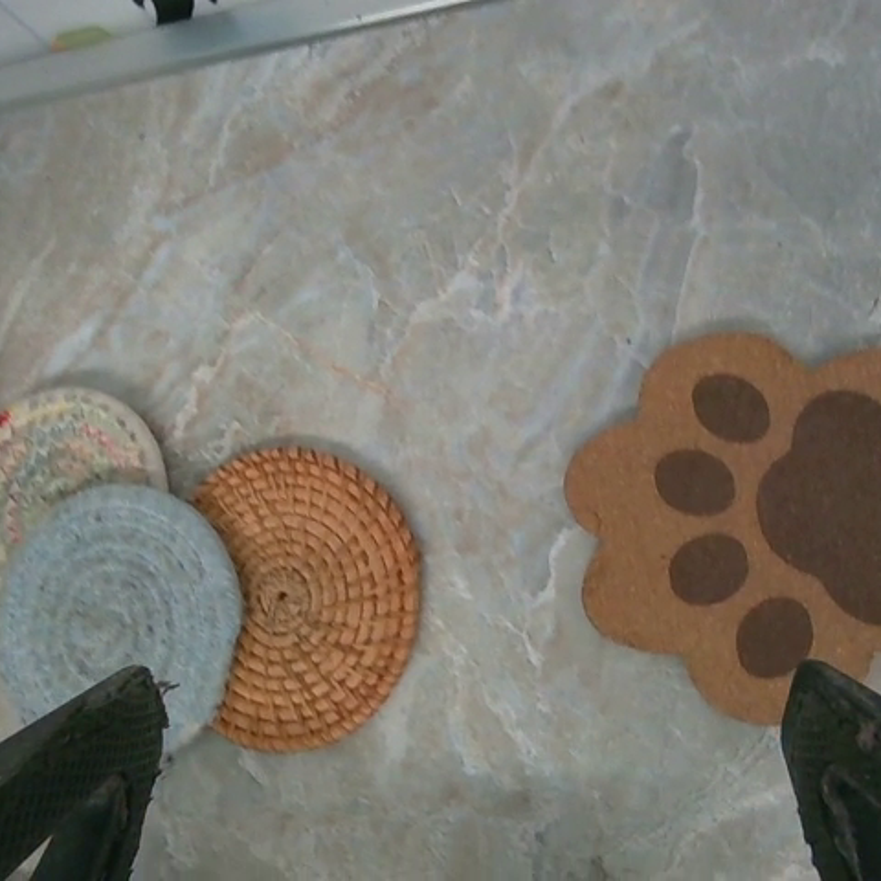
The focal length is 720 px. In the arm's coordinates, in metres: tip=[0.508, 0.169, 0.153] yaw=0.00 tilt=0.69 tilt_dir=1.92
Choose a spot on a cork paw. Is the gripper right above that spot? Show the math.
Cork paw: at (801, 514)
Spot straight below the gripper: (594, 631)
Gap right in the picture ≈ 0.062 m
Gap up in the picture ≈ 0.035 m
Picture right, in the arm's axes = (cos(yaw), sin(yaw)) = (cos(0.00), sin(0.00)) = (1.000, 0.000)
Picture up, in the arm's axes = (-sin(yaw), cos(yaw)) = (0.000, 1.000)
Move = gap right × picture right + gap up × picture up = 0.062 × (1.000, 0.000) + 0.035 × (0.000, 1.000) = (0.062, 0.035) m
Target = tip + move = (0.508, 0.169) + (0.062, 0.035) = (0.570, 0.204) m
Distance to move = √(0.062² + 0.035²) = 0.071 m
Lined up (within 0.02 m)? 0.071 ≥ 0.02, so no
